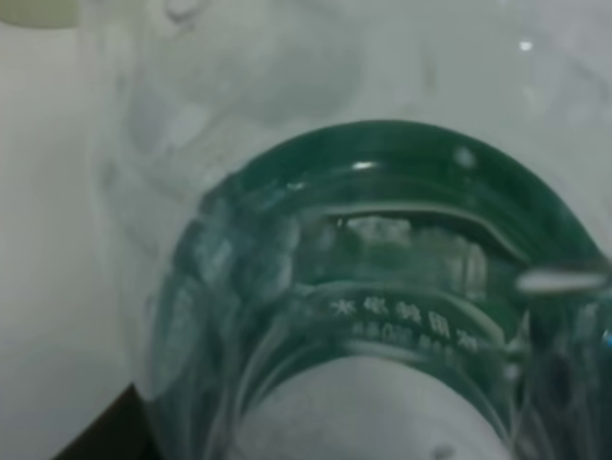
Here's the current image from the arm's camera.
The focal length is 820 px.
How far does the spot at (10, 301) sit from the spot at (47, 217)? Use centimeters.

The 3D distance between the spot at (47, 217) and the spot at (10, 301) comes to 2 centimeters.

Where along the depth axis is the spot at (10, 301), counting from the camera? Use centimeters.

The estimated depth of the spot at (10, 301) from the camera is 18 centimeters.

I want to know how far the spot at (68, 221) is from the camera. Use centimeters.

The distance from the camera to the spot at (68, 221) is 20 centimeters.

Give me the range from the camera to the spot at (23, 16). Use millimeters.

Seen from the camera, the spot at (23, 16) lies at a depth of 242 millimeters.

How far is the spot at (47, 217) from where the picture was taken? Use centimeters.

The spot at (47, 217) has a depth from the camera of 20 centimeters.

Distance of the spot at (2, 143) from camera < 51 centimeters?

Yes.

